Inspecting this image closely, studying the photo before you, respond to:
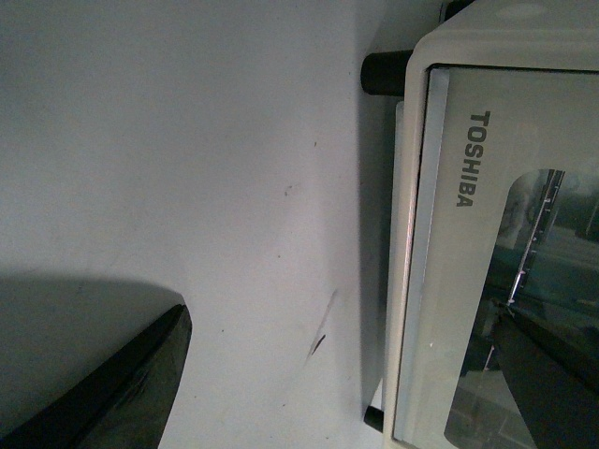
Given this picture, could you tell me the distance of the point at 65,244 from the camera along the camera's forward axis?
7.0 cm

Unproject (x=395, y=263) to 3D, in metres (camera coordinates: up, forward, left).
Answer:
(-0.017, 0.185, -0.048)

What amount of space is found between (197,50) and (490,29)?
99mm

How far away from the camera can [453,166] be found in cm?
14.6

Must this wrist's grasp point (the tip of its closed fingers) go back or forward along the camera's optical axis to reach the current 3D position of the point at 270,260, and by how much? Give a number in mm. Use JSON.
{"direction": "forward", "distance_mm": 32}

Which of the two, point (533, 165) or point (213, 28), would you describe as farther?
point (533, 165)

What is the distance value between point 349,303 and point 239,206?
0.443 feet

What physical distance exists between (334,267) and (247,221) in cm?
8.5

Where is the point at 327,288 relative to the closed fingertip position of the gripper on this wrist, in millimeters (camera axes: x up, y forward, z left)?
(-8, 87, -5)

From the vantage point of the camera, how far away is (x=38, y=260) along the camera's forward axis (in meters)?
0.07

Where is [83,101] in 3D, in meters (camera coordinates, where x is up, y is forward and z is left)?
(0.023, 0.066, 0.038)

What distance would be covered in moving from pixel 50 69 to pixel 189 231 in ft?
0.15

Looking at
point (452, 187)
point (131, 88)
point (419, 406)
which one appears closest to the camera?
point (131, 88)

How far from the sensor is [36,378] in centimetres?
7.1

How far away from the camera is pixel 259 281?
13.1cm

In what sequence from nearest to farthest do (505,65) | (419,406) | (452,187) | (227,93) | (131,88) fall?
(131,88), (227,93), (505,65), (452,187), (419,406)

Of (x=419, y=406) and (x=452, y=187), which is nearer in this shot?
(x=452, y=187)

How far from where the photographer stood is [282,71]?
11.3 cm

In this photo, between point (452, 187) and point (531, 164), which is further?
point (452, 187)

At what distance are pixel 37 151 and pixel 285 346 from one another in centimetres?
12.6

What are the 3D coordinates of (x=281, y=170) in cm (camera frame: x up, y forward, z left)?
(2.0, 12.6, 0.6)

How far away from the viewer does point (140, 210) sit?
0.269ft

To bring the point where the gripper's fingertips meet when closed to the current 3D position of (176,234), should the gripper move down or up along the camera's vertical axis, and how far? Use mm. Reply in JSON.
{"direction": "up", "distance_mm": 20}

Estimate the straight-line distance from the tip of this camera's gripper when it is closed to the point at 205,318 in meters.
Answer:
0.04

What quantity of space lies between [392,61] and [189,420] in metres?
0.15

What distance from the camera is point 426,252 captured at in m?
0.18

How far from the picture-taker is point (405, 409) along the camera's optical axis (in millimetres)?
263
